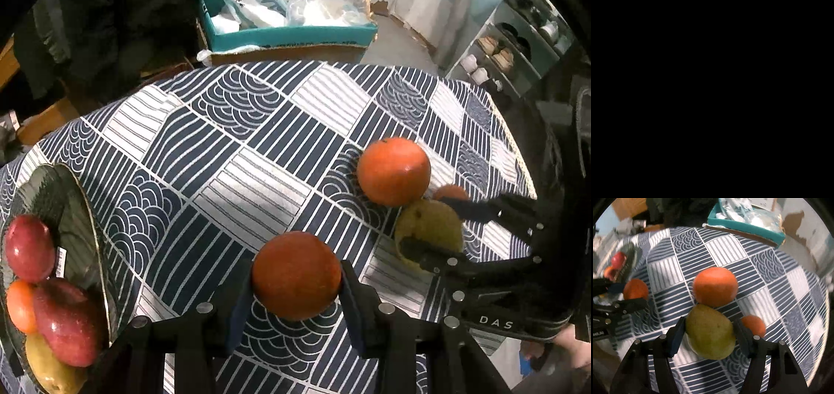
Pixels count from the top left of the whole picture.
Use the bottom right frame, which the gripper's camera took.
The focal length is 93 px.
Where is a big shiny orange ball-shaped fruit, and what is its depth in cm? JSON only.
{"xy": [715, 286], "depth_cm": 10.8}
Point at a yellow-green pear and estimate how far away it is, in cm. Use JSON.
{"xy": [710, 332], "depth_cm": 9.0}
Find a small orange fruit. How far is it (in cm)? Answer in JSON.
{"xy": [754, 324], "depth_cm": 11.4}
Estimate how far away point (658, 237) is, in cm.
21.3
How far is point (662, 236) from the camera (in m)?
0.210
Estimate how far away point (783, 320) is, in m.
0.141
